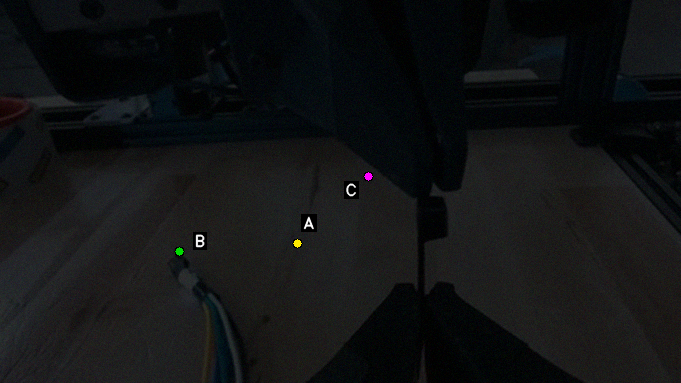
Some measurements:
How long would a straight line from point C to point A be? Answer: About 3.7 inches, straight-line.
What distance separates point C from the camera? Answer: The camera is 14.4 inches from point C.
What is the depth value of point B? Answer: Looks like 11.9 inches.
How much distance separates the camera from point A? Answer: It's roughly 11.6 inches from the lens.
